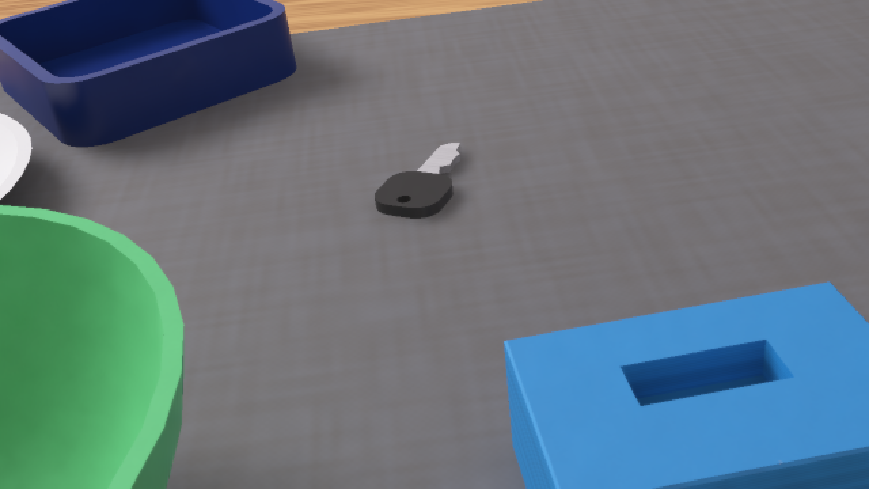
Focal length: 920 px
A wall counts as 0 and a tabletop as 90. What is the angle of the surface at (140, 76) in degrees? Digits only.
0
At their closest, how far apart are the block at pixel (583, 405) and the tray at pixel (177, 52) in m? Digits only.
0.201
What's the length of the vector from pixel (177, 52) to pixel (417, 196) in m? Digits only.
0.117
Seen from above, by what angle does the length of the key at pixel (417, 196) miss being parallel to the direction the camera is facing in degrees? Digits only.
29
